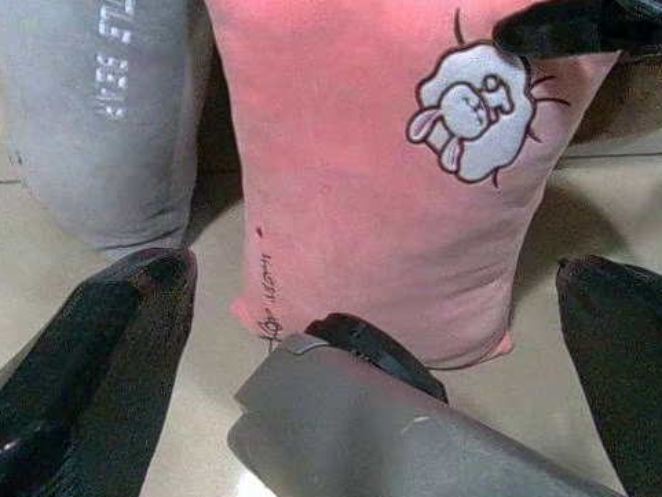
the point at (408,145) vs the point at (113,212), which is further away the point at (113,212)
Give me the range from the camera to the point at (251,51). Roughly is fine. roughly 0.35 metres
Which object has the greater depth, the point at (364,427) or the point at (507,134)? the point at (507,134)
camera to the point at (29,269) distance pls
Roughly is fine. roughly 0.63 metres
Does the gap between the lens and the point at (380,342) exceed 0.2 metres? yep
